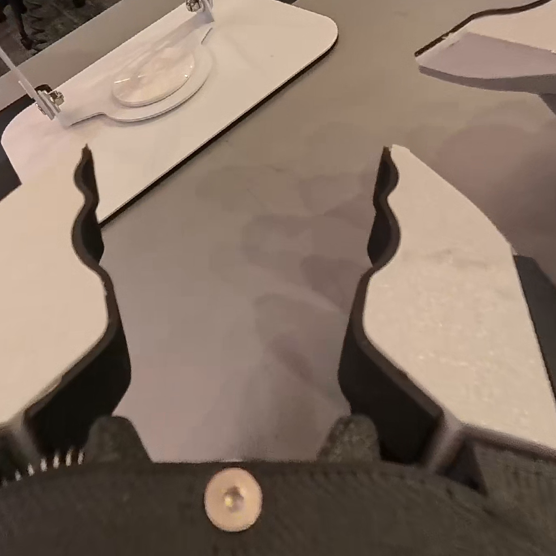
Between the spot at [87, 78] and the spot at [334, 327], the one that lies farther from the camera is the spot at [87, 78].
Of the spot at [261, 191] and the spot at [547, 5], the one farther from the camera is the spot at [261, 191].
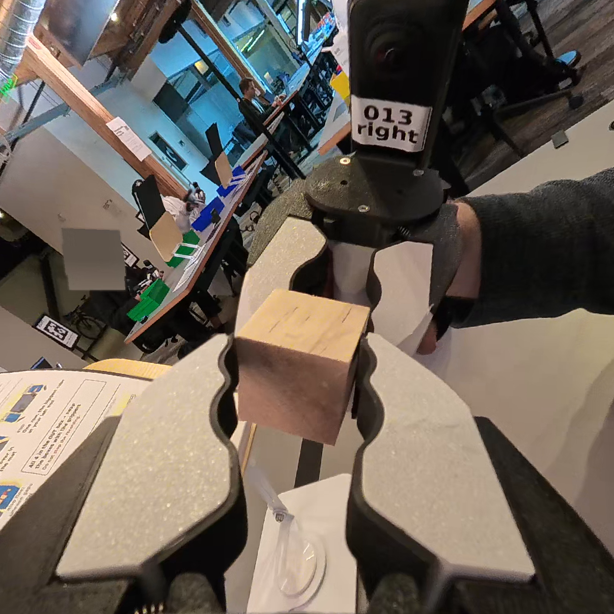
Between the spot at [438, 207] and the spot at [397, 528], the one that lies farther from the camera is the spot at [438, 207].
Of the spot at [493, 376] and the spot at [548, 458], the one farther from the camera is the spot at [493, 376].
